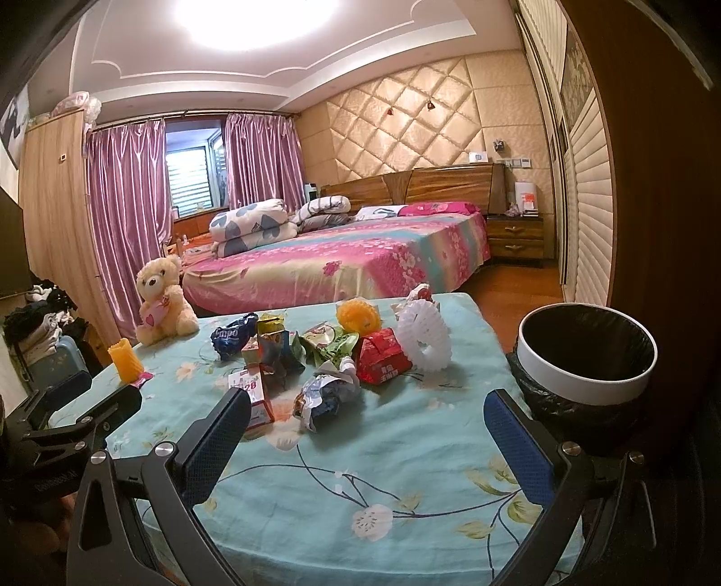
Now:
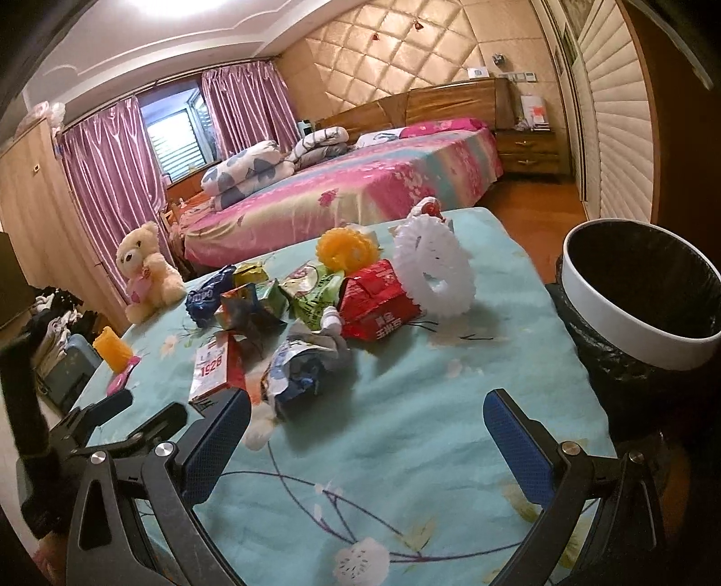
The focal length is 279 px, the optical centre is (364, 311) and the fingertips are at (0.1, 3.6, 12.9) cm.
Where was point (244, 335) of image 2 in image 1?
[273, 370]
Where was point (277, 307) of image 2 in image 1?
[296, 353]
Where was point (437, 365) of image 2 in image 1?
[422, 401]
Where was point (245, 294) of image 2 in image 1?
[278, 338]
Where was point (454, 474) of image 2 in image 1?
[433, 464]
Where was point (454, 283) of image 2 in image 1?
[437, 349]
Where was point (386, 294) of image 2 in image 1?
[390, 351]
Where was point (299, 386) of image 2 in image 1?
[327, 405]
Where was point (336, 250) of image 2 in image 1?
[353, 317]
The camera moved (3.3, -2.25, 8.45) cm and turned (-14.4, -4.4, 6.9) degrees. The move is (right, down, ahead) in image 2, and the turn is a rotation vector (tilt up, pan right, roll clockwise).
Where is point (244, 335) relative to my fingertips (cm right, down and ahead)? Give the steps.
Match in image 1: (273, 370)
Lens distortion: small
Without the rotation = (273, 370) rotated by (14.4, 4.4, -6.9) degrees = (301, 307)
Disparity in x = 301 - 244 = 57 px
Pixels from centre = 301 - 364 = -63 px
Depth = (focal length * move right - pixels from centre * move ahead) / disparity = (279 * 3.3 - (-63) * 8.45) / 57 = (920.7 - (-532.35)) / 57 = 1453.05 / 57 = 25.5 cm
Right of the camera ≈ -11.6 cm
Down from the camera ≈ 2.3 cm
Offset = (right, down, depth) - fingertips = (-11.6, 2.3, 25.5) - (0.1, 3.6, 12.9) = (-11.7, -1.3, 12.6) cm
Would the fingertips close on that exact spot? no
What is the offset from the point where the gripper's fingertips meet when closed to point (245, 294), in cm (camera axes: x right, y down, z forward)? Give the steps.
Match in image 1: (278, 338)
Lens distortion: small
Without the rotation = (278, 338) rotated by (14.4, 4.4, -6.9) degrees = (300, 277)
Disparity in x = 300 - 245 = 55 px
Pixels from centre = 300 - 364 = -64 px
Depth = (focal length * move right - pixels from centre * move ahead) / disparity = (279 * 3.3 - (-64) * 8.45) / 55 = (920.7 - (-540.8)) / 55 = 1461.5 / 55 = 26.6 cm
Right of the camera ≈ -12.0 cm
Down from the camera ≈ -1.8 cm
Offset = (right, down, depth) - fingertips = (-12.0, -1.8, 26.6) - (0.1, 3.6, 12.9) = (-12.1, -5.4, 13.7) cm
Would the fingertips close on that exact spot? no
